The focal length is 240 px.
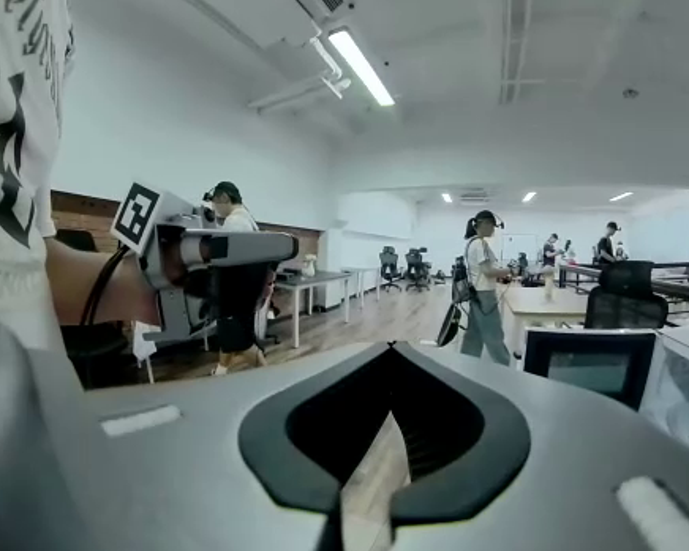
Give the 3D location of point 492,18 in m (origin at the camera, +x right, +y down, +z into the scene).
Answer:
(1.244, -2.342, 1.130)

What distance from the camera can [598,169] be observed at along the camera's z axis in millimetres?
1890

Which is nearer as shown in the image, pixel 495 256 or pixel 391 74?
pixel 495 256

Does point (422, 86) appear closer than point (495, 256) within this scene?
No

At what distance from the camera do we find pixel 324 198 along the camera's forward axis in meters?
3.943

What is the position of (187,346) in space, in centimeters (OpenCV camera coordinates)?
(-170.2, 79.9, 248.0)

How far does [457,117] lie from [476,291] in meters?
2.764

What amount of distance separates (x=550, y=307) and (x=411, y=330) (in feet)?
6.383

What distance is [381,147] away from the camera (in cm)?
351.1

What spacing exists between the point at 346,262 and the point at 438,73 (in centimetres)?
352.6

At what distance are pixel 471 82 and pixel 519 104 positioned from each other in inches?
34.06

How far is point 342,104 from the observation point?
117.34 inches

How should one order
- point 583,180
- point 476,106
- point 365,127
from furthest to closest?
1. point 365,127
2. point 476,106
3. point 583,180

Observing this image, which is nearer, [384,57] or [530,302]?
[530,302]

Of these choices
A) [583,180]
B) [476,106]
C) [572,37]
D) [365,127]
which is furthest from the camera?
[365,127]

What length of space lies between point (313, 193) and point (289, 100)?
1567 mm

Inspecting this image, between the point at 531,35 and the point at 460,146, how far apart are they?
1784 millimetres

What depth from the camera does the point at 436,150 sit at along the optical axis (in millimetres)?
3079

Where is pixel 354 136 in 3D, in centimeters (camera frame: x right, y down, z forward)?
(10.3, -238.0, 370.5)

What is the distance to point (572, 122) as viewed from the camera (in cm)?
189.2

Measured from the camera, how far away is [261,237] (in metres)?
0.212

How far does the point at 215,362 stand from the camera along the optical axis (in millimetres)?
2309

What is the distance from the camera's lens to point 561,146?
82.47 inches
